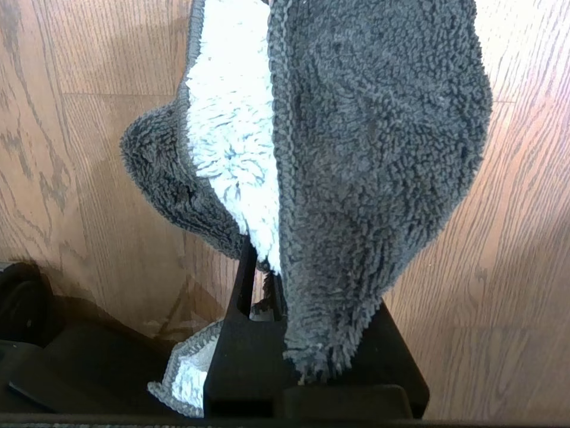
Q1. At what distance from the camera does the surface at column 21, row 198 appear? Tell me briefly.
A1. About 45.8 centimetres.

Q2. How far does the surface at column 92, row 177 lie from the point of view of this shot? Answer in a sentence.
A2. It's roughly 45.0 centimetres from the lens.

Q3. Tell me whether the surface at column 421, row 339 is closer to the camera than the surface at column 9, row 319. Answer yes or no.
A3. No.

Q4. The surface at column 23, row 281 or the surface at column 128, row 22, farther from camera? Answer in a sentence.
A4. I'd go with the surface at column 23, row 281.

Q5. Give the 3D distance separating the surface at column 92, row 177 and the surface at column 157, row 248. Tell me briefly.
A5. 11.9 centimetres or so.

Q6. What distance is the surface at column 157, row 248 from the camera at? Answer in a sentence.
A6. I'd say 49.0 centimetres.

